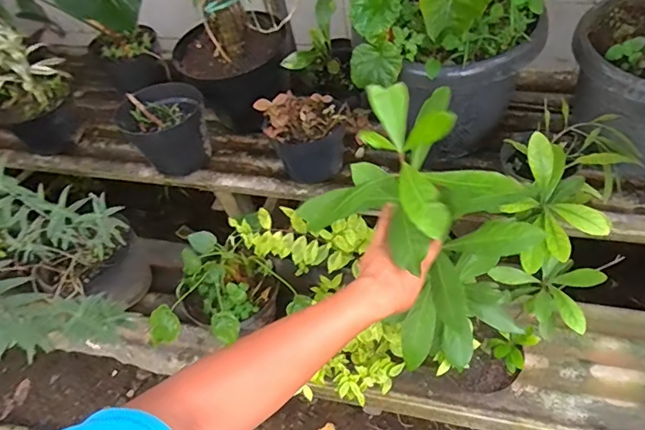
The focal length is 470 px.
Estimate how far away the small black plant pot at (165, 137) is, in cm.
108.5
